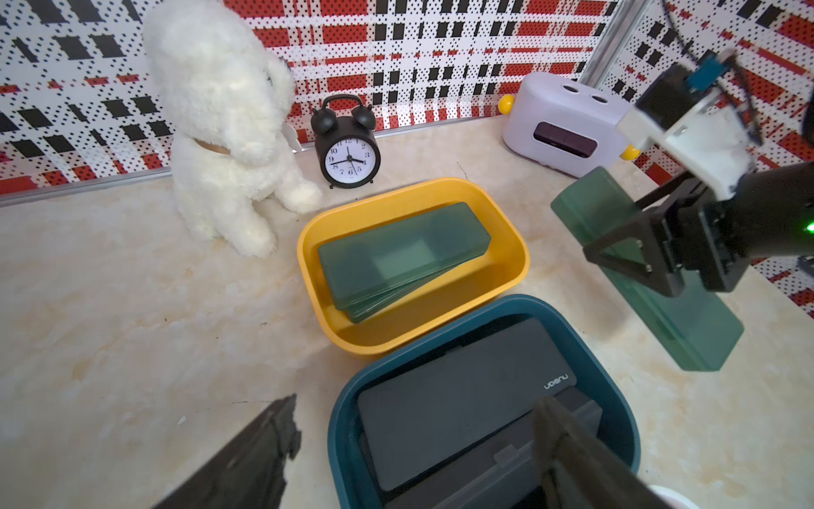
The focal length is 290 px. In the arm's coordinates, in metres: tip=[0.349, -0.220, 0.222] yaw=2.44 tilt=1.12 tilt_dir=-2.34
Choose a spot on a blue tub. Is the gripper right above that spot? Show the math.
Blue tub: at (510, 310)
Spot straight below the gripper: (382, 451)
Gap right in the image ≈ 0.128 m
Gap up in the image ≈ 0.118 m
Image right, in the arm's axes = (cos(yaw), sin(yaw)) = (cos(2.44), sin(2.44)) = (-0.764, 0.645)
Image up, in the arm's axes = (-sin(yaw), cos(yaw)) = (-0.645, -0.764)
Move = gap right × image right + gap up × image up = 0.128 × (-0.764, 0.645) + 0.118 × (-0.645, -0.764) = (-0.174, -0.008) m
Goal = tip + move = (0.349, -0.220) + (-0.174, -0.008) = (0.175, -0.228) m
Distance to move = √((-0.174)² + (-0.008)²) = 0.174 m
Lined up (within 0.02 m)? 0.174 ≥ 0.02, so no
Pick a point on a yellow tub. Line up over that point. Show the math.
Yellow tub: at (459, 290)
Spot straight below the gripper: (382, 451)
Gap right in the image ≈ 0.090 m
Gap up in the image ≈ 0.162 m
Image right, in the arm's axes = (cos(yaw), sin(yaw)) = (cos(2.44), sin(2.44)) = (-0.764, 0.645)
Image up, in the arm's axes = (-sin(yaw), cos(yaw)) = (-0.645, -0.764)
Move = gap right × image right + gap up × image up = 0.090 × (-0.764, 0.645) + 0.162 × (-0.645, -0.764) = (-0.173, -0.066) m
Goal = tip + move = (0.349, -0.220) + (-0.173, -0.066) = (0.176, -0.286) m
Distance to move = √((-0.173)² + (-0.066)²) = 0.185 m
Lined up already (within 0.02 m)? 0.185 ≥ 0.02, so no
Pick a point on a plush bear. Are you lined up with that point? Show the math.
Plush bear: at (224, 85)
Spot straight below the gripper: (382, 451)
Gap right in the image ≈ -0.146 m
Gap up in the image ≈ 0.216 m
Image right, in the arm's axes = (cos(yaw), sin(yaw)) = (cos(2.44), sin(2.44)) = (-0.764, 0.645)
Image up, in the arm's axes = (-sin(yaw), cos(yaw)) = (-0.645, -0.764)
Move = gap right × image right + gap up × image up = -0.146 × (-0.764, 0.645) + 0.216 × (-0.645, -0.764) = (-0.028, -0.259) m
Goal = tip + move = (0.349, -0.220) + (-0.028, -0.259) = (0.321, -0.479) m
Distance to move = √((-0.028)² + (-0.259)²) = 0.261 m
Lined up (within 0.02 m)? 0.261 ≥ 0.02, so no
